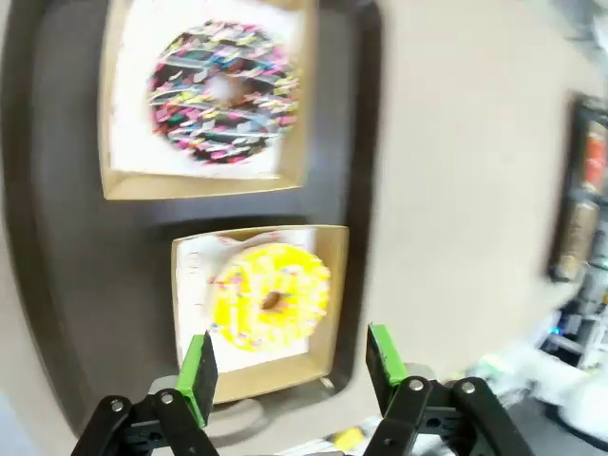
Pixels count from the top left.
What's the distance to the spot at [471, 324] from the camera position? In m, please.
The depth is 0.514 m.

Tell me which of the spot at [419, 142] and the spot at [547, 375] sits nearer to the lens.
The nearer one is the spot at [419, 142].

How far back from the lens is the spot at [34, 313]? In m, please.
It's 0.206 m away.

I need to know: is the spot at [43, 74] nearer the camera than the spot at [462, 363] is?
Yes.

